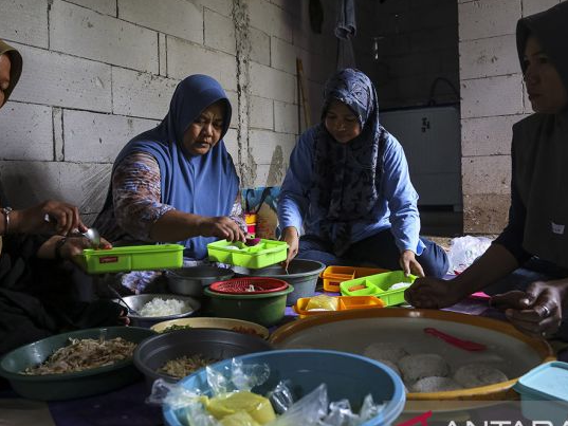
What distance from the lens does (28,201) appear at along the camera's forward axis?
237cm

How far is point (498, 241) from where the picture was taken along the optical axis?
170cm

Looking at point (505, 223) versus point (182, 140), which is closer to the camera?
point (182, 140)

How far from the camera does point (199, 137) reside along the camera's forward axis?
2273 millimetres

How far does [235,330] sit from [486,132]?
3.32 metres

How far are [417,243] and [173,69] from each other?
1.93 metres

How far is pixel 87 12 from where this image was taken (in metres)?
2.63

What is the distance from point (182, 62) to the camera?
3317mm

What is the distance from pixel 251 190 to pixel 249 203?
99mm

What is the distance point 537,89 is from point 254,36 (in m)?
2.94

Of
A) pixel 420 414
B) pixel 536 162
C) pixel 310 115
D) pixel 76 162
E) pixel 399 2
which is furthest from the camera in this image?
pixel 399 2

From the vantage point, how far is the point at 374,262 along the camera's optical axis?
2.57m

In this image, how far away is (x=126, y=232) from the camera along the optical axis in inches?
81.3

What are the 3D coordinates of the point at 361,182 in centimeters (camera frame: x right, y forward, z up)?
(39, 257, 15)

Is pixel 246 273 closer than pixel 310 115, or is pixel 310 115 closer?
pixel 246 273

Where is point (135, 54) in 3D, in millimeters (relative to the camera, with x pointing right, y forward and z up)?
(-866, 2947, 928)

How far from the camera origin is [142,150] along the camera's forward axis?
2133mm

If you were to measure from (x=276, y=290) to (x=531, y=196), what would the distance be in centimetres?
87

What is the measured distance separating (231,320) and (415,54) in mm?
5937

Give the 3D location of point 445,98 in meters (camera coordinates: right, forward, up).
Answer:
(2.06, 6.56, 1.45)

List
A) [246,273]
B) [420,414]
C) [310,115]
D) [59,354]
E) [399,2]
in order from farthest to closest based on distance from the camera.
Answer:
[399,2] > [310,115] > [246,273] > [59,354] > [420,414]

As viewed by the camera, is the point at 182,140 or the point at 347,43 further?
the point at 347,43

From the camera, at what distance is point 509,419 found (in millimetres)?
849
